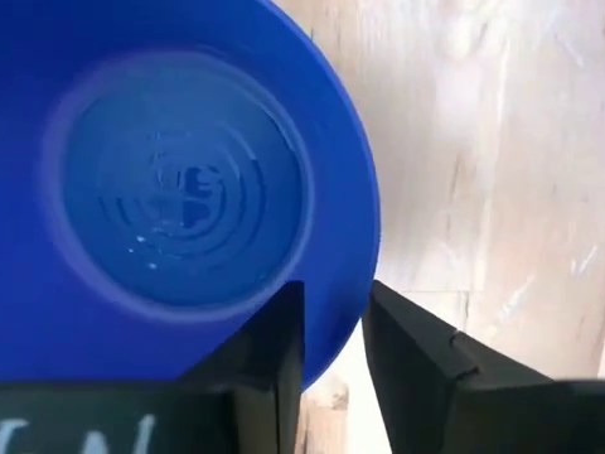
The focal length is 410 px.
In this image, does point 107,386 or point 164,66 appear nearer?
point 107,386

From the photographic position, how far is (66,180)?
0.427ft

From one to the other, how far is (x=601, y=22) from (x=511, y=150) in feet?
0.143

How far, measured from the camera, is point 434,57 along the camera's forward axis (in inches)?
4.91

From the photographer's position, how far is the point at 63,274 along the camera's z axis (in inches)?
5.12

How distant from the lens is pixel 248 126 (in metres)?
0.125

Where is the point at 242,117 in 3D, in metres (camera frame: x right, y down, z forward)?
(-0.018, -0.033, 0.124)

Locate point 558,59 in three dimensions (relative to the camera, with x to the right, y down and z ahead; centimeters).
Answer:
(7.8, -5.1, 12.4)

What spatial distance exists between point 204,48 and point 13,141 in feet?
0.200

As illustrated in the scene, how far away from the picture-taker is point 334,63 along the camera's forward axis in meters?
0.126

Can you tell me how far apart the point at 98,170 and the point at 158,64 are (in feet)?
0.127

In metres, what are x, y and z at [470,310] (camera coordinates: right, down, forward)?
(0.060, 0.030, 0.145)

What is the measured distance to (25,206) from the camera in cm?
12.2

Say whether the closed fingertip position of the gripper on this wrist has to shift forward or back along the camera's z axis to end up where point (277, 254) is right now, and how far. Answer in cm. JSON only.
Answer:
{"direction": "forward", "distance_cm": 2.5}

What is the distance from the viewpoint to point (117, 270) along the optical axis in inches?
5.42

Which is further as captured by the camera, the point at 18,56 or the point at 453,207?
the point at 453,207

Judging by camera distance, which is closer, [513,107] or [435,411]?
[435,411]

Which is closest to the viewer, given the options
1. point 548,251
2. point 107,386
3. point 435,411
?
point 107,386

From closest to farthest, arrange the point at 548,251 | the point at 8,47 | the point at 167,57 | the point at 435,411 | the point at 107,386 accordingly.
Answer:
the point at 107,386, the point at 435,411, the point at 8,47, the point at 167,57, the point at 548,251

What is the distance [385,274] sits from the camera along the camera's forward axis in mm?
142

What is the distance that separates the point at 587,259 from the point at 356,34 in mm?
108

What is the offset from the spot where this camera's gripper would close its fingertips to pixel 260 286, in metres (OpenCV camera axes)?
(-0.023, 0.000, 0.028)

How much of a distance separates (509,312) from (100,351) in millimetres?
138

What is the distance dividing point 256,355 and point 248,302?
0.074 m

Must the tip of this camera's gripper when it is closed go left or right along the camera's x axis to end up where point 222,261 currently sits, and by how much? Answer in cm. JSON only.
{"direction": "left", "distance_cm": 3.6}

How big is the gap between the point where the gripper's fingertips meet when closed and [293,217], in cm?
3.4

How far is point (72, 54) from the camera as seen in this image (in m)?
0.110
